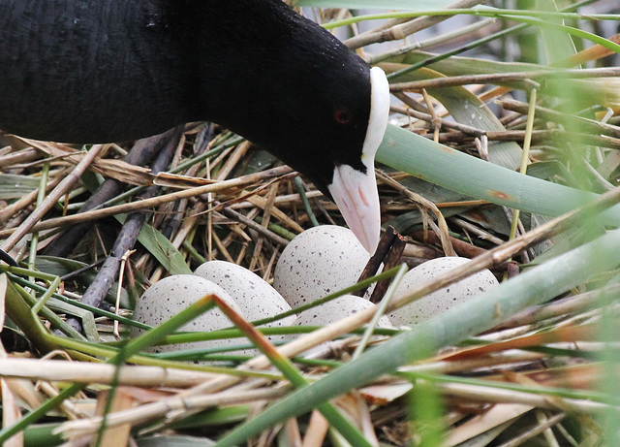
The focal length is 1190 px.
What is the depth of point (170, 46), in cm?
43.8
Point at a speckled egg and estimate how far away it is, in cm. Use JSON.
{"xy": [179, 301], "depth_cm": 41.5}
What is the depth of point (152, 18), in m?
0.431
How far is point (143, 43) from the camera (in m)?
0.430
